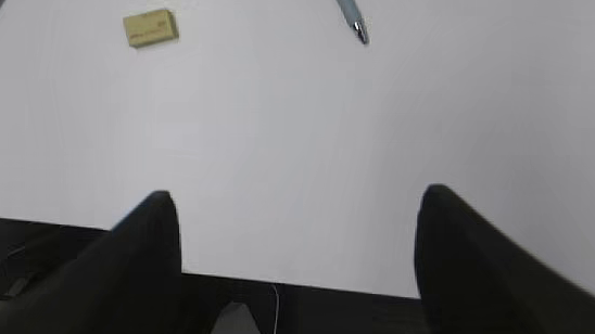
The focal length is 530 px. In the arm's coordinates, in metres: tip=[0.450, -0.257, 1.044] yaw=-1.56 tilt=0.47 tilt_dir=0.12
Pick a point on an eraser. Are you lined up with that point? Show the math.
Eraser: pixel (149, 28)
Where the gripper would land: (313, 169)
Gap right in the picture ≈ -0.115 m
Gap up in the picture ≈ 0.100 m
Picture right, in the arm's axes = (cos(yaw), sin(yaw)) = (cos(-1.56), sin(-1.56)) = (0.011, -1.000)
Picture up, in the arm's axes = (-sin(yaw), cos(yaw)) = (1.000, 0.011)
Move = gap right · picture right + gap up · picture up = -0.115 · (0.011, -1.000) + 0.100 · (1.000, 0.011) = (0.099, 0.116) m
Goal = tip + move = (0.450, -0.257) + (0.099, 0.116) = (0.549, -0.141) m
Length of the move = √(0.099² + 0.116²) = 0.153 m
Lined up (within 0.02 m)? 0.153 ≥ 0.02, so no
